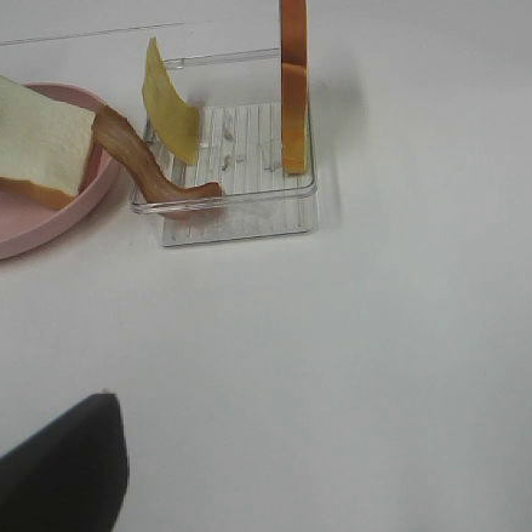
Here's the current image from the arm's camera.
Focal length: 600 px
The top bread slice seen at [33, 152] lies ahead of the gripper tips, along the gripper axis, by 37.6 cm.
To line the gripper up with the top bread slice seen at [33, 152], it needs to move 22.2 cm left.
